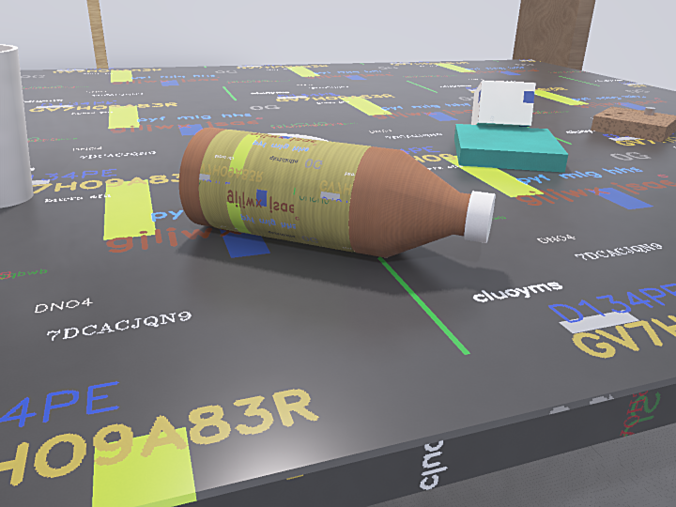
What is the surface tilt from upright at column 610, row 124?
around 0°

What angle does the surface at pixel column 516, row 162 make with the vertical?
around 0°

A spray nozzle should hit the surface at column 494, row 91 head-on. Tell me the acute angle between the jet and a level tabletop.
around 19°

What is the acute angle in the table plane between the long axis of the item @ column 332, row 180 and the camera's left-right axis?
around 20°

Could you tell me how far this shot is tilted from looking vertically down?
around 64°

